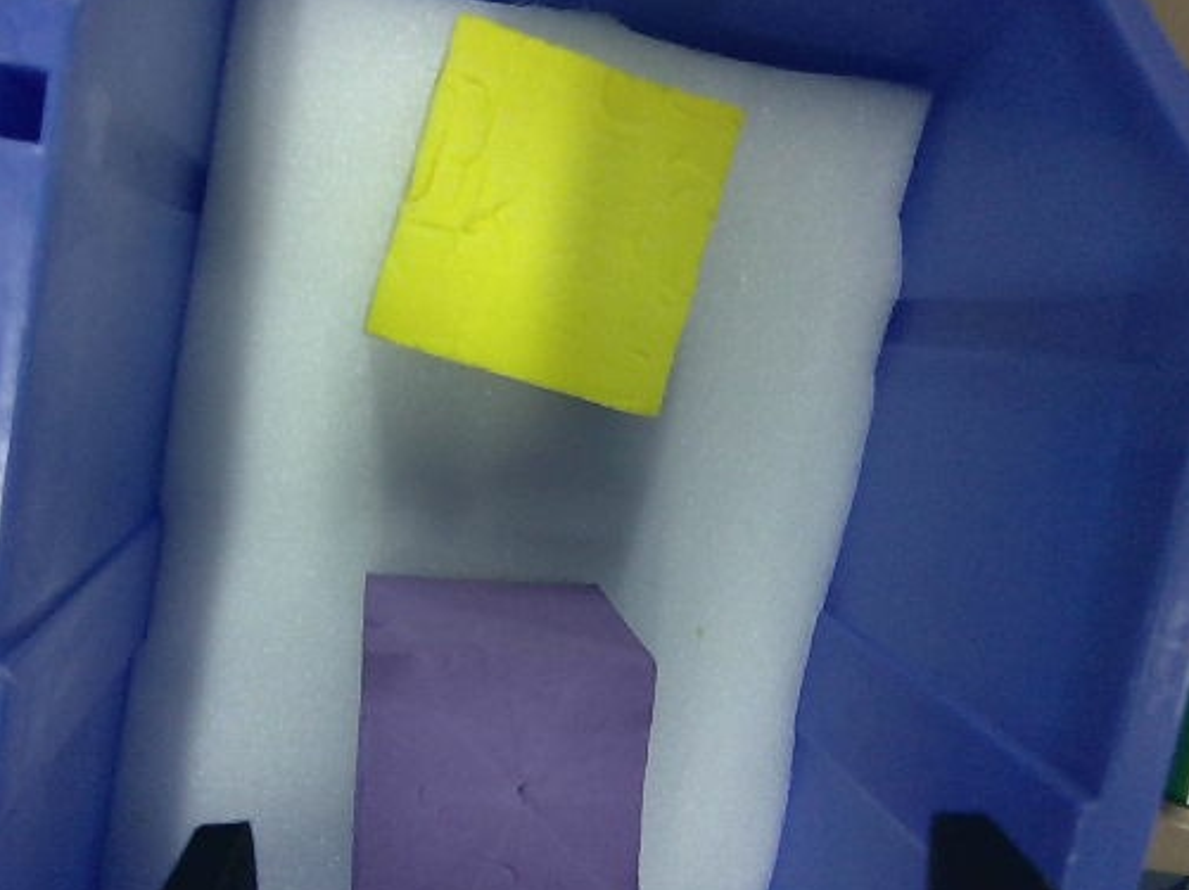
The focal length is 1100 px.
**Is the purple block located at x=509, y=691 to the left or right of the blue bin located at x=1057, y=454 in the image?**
left

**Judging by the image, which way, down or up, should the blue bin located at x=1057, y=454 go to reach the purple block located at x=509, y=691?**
down

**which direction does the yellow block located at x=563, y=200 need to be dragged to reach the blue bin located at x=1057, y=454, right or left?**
right

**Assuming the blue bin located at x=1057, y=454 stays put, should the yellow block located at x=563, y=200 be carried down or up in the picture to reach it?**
down

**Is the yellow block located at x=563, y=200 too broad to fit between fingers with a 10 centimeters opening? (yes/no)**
no

